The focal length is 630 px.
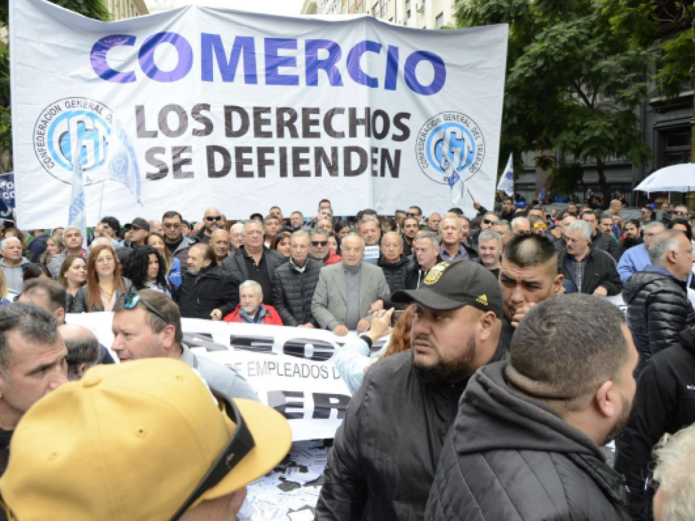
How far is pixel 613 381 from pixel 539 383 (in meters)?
0.17

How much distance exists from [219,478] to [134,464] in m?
0.18

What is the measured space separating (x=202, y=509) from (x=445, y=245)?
5975 millimetres

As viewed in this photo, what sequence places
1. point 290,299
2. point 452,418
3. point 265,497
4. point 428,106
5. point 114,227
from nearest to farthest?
point 452,418
point 265,497
point 290,299
point 114,227
point 428,106

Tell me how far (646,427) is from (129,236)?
650 centimetres

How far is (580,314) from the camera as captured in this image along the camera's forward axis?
1533mm

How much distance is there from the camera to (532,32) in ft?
73.2

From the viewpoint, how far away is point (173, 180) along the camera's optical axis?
8.56 meters

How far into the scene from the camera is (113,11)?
54.4 meters

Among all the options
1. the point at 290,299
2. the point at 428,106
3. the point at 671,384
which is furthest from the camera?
the point at 428,106

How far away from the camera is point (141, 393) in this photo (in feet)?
3.66

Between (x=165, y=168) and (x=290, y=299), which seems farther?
(x=165, y=168)

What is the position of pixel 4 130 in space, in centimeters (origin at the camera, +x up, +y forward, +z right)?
(456, 2172, -1202)

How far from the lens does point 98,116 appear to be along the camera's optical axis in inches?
325

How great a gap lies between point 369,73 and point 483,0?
14385 millimetres

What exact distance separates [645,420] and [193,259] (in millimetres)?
4426

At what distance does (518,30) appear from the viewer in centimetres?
2200

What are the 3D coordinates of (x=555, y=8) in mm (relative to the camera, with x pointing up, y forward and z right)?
(8067, 20208, 6636)

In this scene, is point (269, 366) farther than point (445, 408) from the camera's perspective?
Yes

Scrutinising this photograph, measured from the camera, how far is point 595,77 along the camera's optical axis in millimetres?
19671

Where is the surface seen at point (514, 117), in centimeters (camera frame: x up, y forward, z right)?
(478, 2111, 557)

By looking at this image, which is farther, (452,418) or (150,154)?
(150,154)

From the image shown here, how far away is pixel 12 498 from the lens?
1082mm
